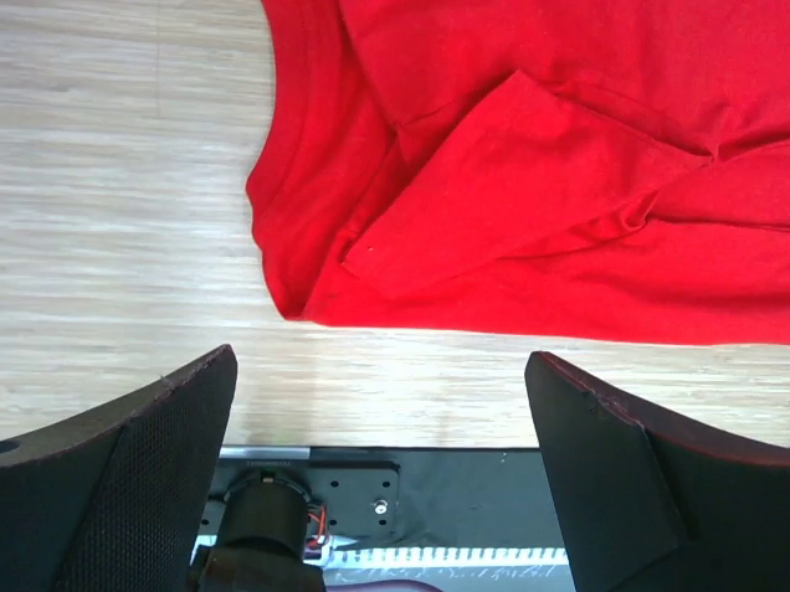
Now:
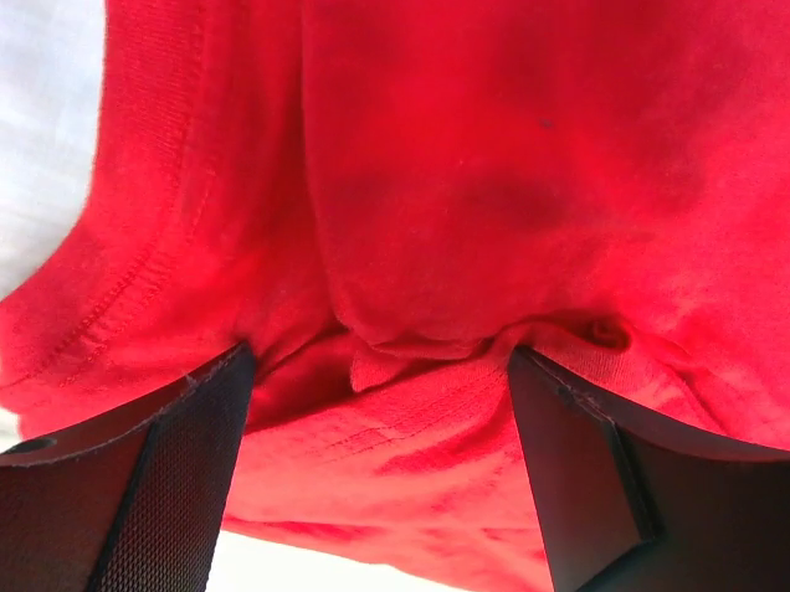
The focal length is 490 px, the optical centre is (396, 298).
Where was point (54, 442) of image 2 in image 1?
on the gripper
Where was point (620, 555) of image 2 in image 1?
on the gripper
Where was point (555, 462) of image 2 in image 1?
on the gripper
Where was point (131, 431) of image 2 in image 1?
on the gripper
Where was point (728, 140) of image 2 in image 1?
out of view
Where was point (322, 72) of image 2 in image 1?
out of view
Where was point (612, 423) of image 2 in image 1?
on the gripper
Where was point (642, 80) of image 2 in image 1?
out of view
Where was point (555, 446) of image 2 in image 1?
on the gripper
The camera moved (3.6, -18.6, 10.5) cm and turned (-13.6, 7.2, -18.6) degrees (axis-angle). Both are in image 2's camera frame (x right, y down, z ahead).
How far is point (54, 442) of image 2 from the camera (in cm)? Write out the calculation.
In image 1: it moves with the camera, so can't triangulate
Depth: about 7.8 cm
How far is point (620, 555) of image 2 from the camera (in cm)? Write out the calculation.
In image 1: it moves with the camera, so can't triangulate
Depth: about 8.2 cm
